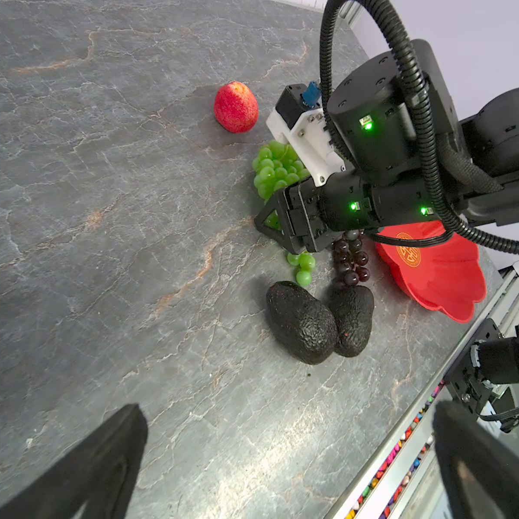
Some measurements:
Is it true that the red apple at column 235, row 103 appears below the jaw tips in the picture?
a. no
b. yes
a. no
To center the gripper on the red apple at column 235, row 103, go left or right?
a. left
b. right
a. left
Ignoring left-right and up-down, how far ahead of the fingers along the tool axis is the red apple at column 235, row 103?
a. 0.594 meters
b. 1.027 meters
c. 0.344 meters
c. 0.344 meters
